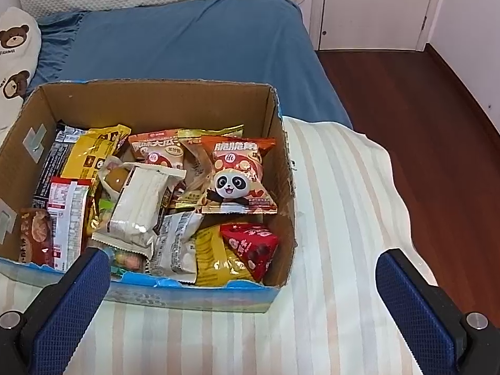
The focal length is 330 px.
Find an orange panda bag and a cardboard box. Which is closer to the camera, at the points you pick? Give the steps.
Orange panda bag: at (234, 186), depth ~ 33.2 cm
Cardboard box: at (143, 106), depth ~ 41.3 cm
Compare the depths: 33.2 < 41.3
Closer: orange panda bag
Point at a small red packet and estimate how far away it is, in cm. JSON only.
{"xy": [254, 245], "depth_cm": 30.7}
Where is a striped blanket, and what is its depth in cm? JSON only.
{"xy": [327, 338], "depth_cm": 30.8}
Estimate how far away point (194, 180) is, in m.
0.408
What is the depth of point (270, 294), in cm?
25.6
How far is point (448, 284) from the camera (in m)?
1.020
